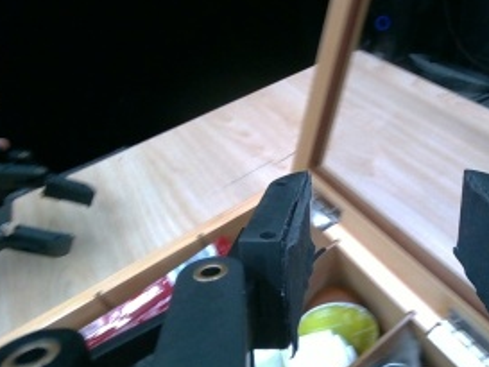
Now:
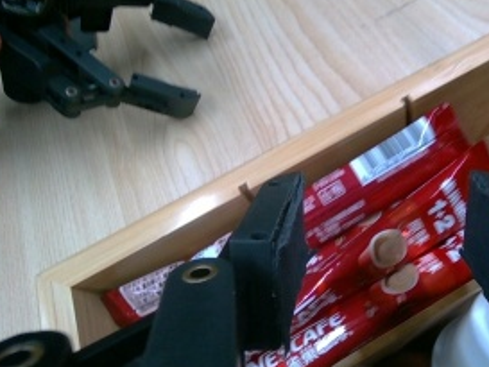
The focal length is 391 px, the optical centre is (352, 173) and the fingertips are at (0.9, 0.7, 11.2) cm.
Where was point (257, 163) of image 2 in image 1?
[113, 277]
